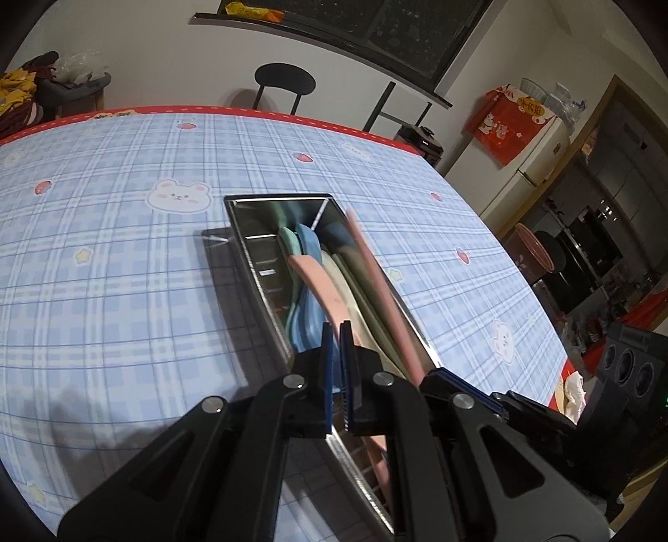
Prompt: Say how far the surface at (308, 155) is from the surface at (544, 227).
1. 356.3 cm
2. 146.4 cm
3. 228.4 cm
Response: 1. 356.3 cm

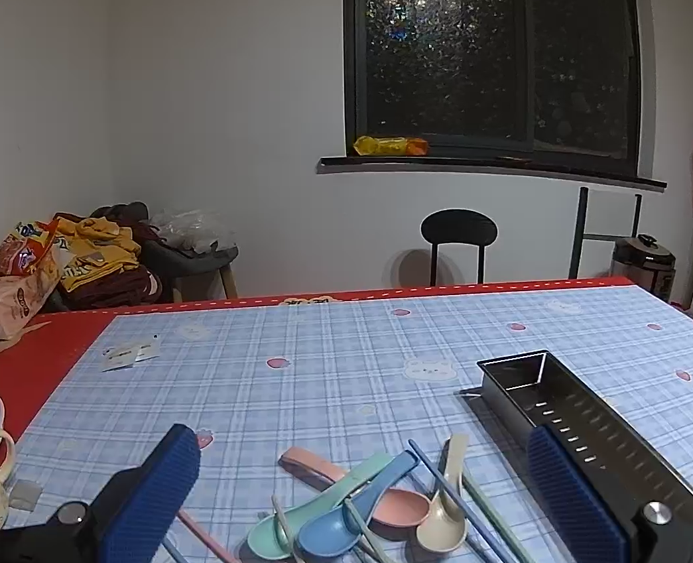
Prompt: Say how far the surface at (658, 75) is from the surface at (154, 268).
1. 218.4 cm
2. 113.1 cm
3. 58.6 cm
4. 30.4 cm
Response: 1. 218.4 cm

